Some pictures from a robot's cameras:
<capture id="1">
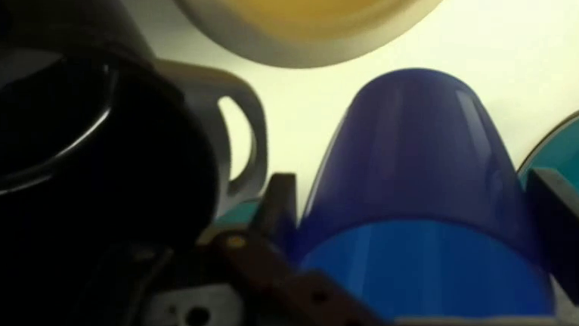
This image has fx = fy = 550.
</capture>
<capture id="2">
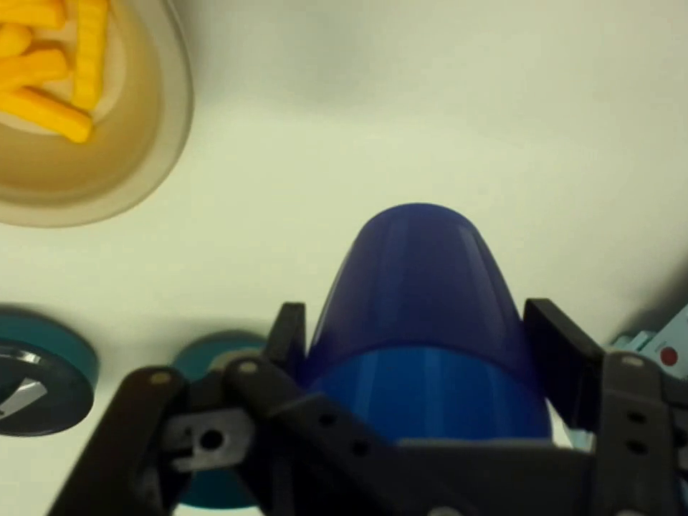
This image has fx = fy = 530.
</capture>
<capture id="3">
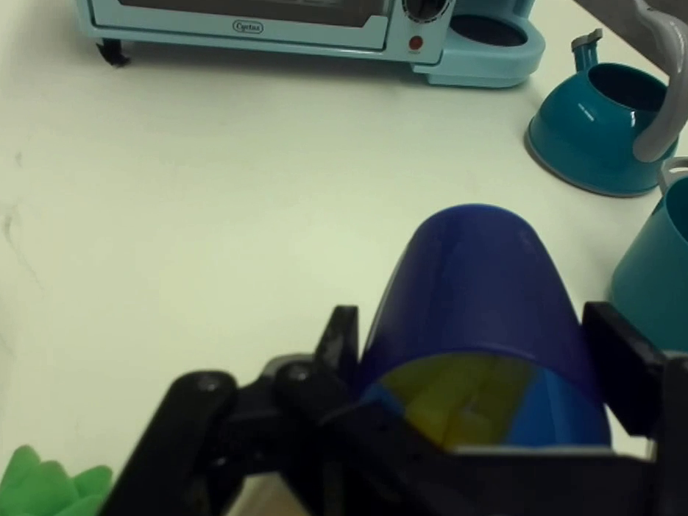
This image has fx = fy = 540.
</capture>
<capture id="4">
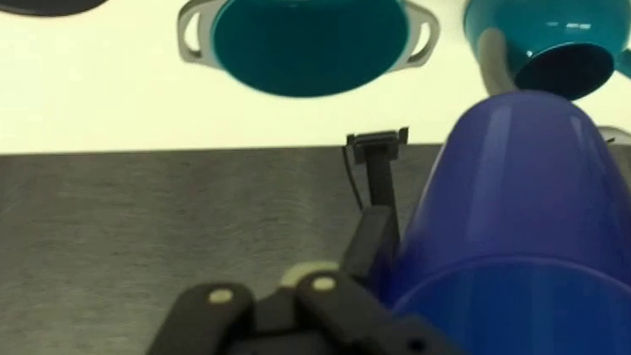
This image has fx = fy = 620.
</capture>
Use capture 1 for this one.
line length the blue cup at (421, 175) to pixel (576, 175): 34.0 cm.
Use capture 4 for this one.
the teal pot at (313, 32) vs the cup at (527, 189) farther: The teal pot.
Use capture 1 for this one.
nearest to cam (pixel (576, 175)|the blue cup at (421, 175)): The blue cup at (421, 175).
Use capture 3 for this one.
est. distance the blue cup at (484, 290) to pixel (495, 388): 2.7 cm.
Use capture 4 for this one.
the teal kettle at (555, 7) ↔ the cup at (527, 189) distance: 30.3 cm.
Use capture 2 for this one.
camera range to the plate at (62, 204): 25.3 cm.
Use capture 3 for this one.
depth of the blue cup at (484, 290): 14.6 cm.
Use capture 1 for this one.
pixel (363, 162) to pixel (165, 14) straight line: 10.5 cm.
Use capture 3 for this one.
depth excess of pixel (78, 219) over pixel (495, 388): 20.6 cm.
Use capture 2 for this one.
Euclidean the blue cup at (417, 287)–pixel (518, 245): 24.3 cm.
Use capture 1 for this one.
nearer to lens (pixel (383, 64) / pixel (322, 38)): Pixel (322, 38).
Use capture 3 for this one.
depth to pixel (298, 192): 38.2 cm.
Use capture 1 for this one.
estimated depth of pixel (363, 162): 15.3 cm.
